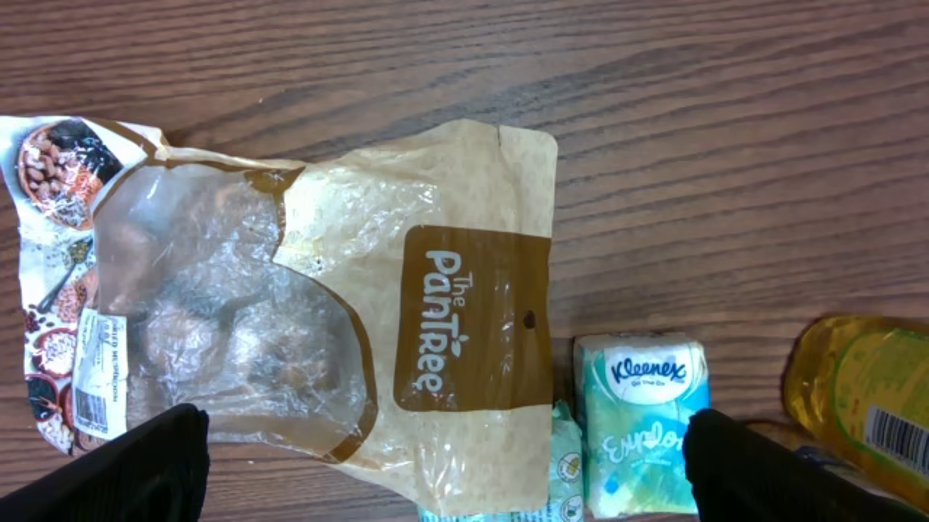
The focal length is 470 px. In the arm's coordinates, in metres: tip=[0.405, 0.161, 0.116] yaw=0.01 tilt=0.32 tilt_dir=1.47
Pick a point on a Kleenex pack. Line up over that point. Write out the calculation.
Kleenex pack: pixel (640, 371)
Going straight down, the gripper lands at: (452, 328)
Gap right in the picture ~ 0.079 m
Gap up in the picture ~ -0.022 m
Picture right, in the arm's axes = (cos(yaw), sin(yaw)) = (cos(0.01), sin(0.01)) = (1.000, 0.010)
Picture up, in the arm's axes = (-sin(yaw), cos(yaw)) = (-0.010, 1.000)
Move = gap right * picture right + gap up * picture up = 0.079 * (1.000, 0.010) + (-0.022) * (-0.010, 1.000) = (0.079, -0.021) m
New position = tip + move = (0.405, 0.161) + (0.079, -0.021) = (0.484, 0.140) m
Distance to move = sqrt(0.079**2 + (-0.021)**2) = 0.082 m
Lined up before the move (within 0.02 m)? 0.082 >= 0.02, so no
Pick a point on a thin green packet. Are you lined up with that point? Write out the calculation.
Thin green packet: pixel (566, 486)
Going straight down, the gripper lands at: (452, 328)
Gap right in the picture ~ 0.048 m
Gap up in the picture ~ -0.070 m
Picture right, in the arm's axes = (cos(yaw), sin(yaw)) = (cos(0.01), sin(0.01)) = (1.000, 0.010)
Picture up, in the arm's axes = (-sin(yaw), cos(yaw)) = (-0.010, 1.000)
Move = gap right * picture right + gap up * picture up = 0.048 * (1.000, 0.010) + (-0.070) * (-0.010, 1.000) = (0.049, -0.070) m
New position = tip + move = (0.405, 0.161) + (0.049, -0.070) = (0.454, 0.091) m
Distance to move = sqrt(0.049**2 + (-0.070)**2) = 0.085 m
Lined up (within 0.02 m)? 0.085 >= 0.02, so no
